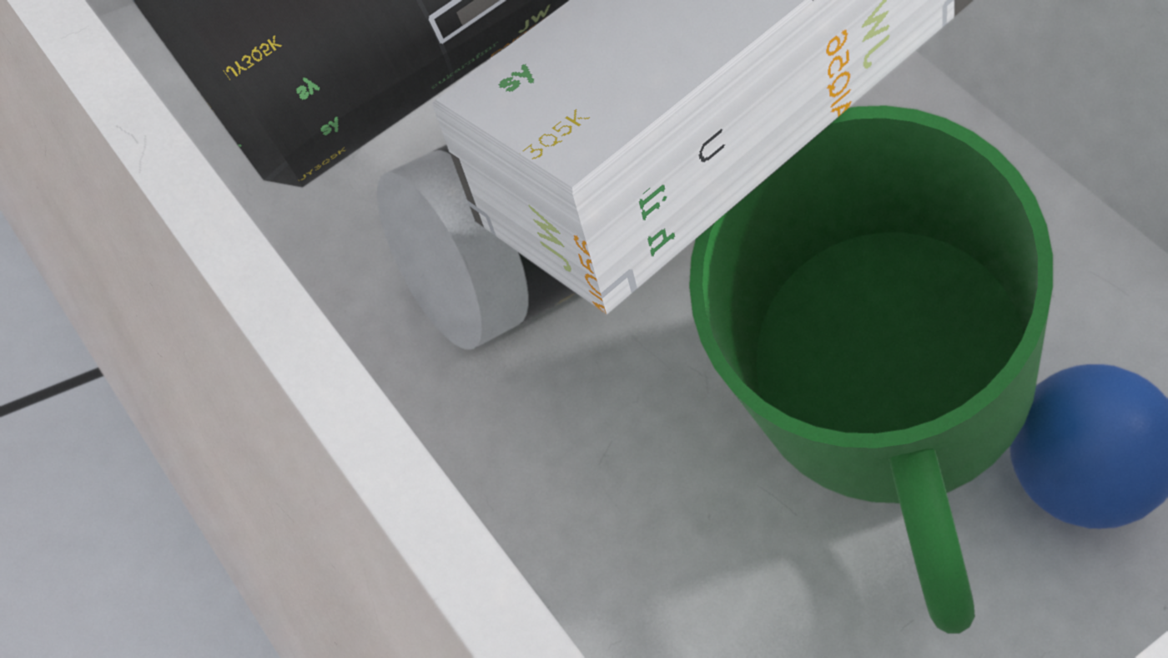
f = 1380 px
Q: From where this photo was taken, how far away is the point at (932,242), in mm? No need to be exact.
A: 369 mm
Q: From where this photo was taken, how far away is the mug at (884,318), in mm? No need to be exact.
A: 367 mm
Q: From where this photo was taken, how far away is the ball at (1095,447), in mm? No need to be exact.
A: 339 mm
